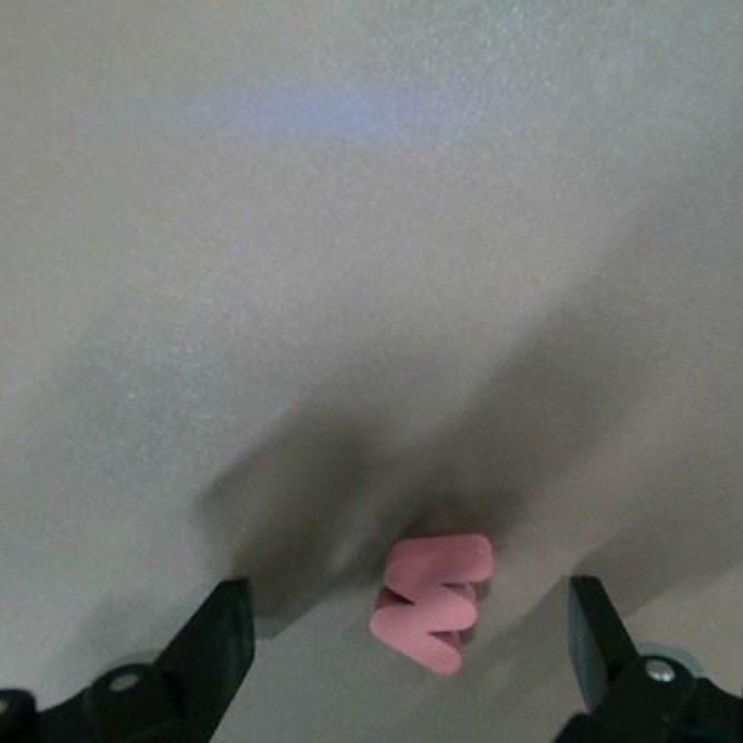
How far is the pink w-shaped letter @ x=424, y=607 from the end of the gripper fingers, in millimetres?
Roughly 25 mm.
